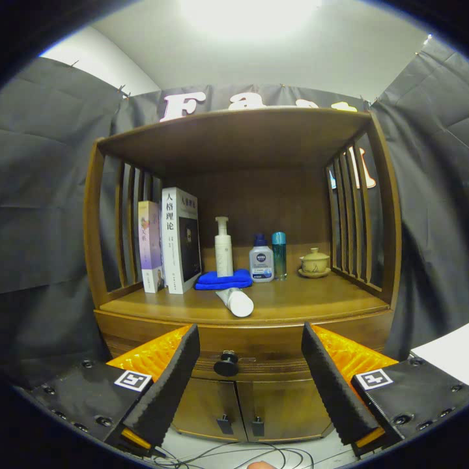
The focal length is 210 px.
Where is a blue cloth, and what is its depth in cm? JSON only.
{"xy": [210, 282], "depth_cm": 48.5}
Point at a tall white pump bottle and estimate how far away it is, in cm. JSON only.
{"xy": [224, 261], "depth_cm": 54.4}
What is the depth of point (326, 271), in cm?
53.6
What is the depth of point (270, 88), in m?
1.10
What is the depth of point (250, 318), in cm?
30.7
